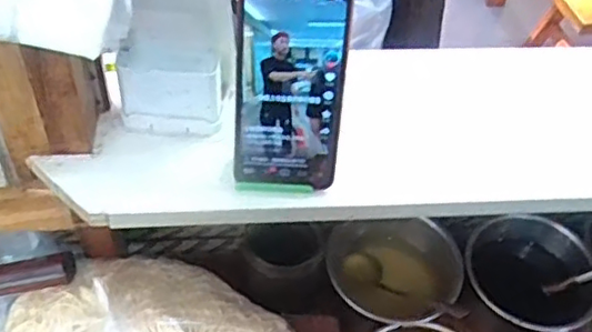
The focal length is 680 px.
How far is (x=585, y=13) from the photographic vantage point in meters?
1.641

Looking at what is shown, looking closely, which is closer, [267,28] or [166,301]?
[267,28]

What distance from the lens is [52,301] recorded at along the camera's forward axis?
0.577 meters

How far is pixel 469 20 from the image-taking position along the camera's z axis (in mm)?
2281

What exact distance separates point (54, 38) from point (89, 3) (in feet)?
0.098

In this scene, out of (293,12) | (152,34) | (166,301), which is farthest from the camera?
(166,301)

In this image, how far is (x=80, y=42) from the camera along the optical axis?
36.0 centimetres

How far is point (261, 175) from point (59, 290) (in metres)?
0.219

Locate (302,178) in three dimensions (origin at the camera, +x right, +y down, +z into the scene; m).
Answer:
(0.005, 0.009, 0.515)

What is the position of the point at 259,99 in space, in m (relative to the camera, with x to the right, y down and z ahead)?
(-0.026, -0.047, 0.483)

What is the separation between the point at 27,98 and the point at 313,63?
0.214m

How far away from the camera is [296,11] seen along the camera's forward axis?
454mm

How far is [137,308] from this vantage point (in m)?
0.561

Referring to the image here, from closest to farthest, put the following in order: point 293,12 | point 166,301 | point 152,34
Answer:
point 293,12 < point 152,34 < point 166,301

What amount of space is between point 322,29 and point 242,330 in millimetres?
273

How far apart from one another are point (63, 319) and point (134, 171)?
0.145 metres

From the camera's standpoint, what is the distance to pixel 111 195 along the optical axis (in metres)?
0.511

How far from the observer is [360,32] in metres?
1.377

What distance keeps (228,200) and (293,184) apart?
2.08 inches

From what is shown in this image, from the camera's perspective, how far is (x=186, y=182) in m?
0.526

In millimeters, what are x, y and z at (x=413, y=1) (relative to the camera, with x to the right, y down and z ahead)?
(242, -339, 1401)

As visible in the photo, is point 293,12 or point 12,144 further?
point 12,144
